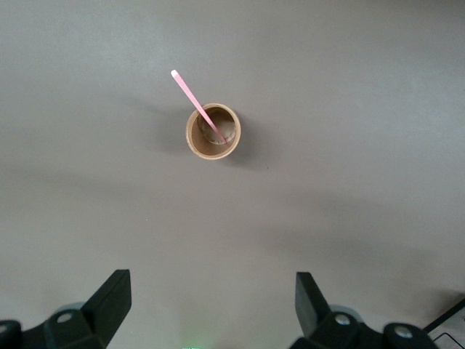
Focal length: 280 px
To grasp the tan cup, the jaws have to slide left.
In the pointing direction, the distance still to close between the jaws and the tan cup is 30.7 centimeters.
